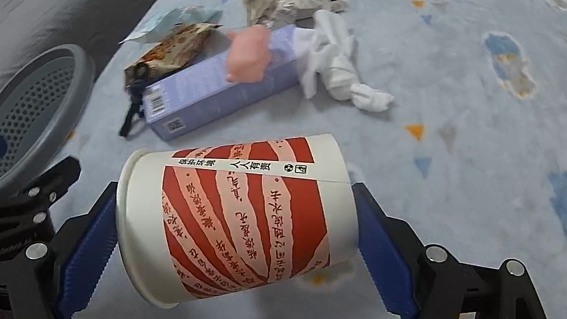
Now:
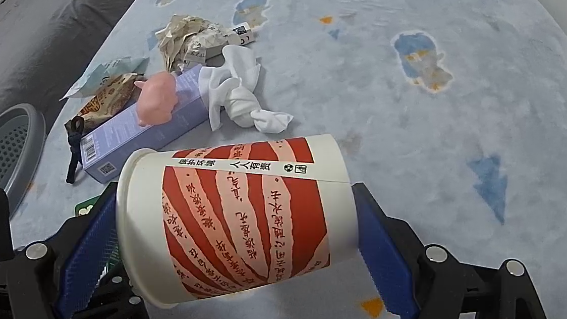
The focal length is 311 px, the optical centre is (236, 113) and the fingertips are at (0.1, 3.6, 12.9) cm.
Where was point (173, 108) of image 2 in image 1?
[266, 67]
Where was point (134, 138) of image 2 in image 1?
[214, 94]
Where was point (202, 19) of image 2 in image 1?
out of view
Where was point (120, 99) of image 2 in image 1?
[190, 50]
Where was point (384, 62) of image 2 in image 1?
[477, 58]
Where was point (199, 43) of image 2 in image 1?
[292, 2]
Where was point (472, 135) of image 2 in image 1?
[552, 148]
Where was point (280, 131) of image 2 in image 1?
[378, 111]
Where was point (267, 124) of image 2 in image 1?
[369, 101]
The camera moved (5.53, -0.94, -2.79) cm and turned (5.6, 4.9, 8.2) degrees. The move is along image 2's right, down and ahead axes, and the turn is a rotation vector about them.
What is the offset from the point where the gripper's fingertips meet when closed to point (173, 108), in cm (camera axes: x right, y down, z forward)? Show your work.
Match in image 1: (266, 67)
Lens distortion: small
With the camera's turn undone = (266, 67) rotated by (-5.6, -4.9, -8.2) degrees = (235, 96)
Shift in x = 235 - 173 = 62 px
Pixels from centre = 235 - 236 = -1 px
Depth = (focal length · move right - pixels from centre · move ahead) / shift = (311 · 5.53 - (-1) · (-2.79)) / 62 = (1719.83 - 2.79) / 62 = 1717.04 / 62 = 27.7 cm
Right of the camera = (x - centre x) · depth / focal length = (173 - 236) · 27.7 / 311 = -5.6 cm
Down from the camera = (y - centre y) · depth / focal length = (108 - 113) · 27.7 / 311 = -0.4 cm
Offset = (right, down, depth) - fingertips = (-5.6, -0.4, 27.7) - (0.1, 3.6, 12.9) = (-5.7, -4.0, 14.8) cm
Between the fingers? no
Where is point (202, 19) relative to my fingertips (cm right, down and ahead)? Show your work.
Match in image 1: out of view, so can't triangulate
Depth by eye ≈ 33.7 cm
Right of the camera ≈ -3.9 cm
Down from the camera ≈ -10.5 cm
Offset = (right, down, depth) - fingertips = (-3.9, -10.5, 33.7) - (0.1, 3.6, 12.9) = (-4.0, -14.1, 20.8) cm
Between the fingers? no
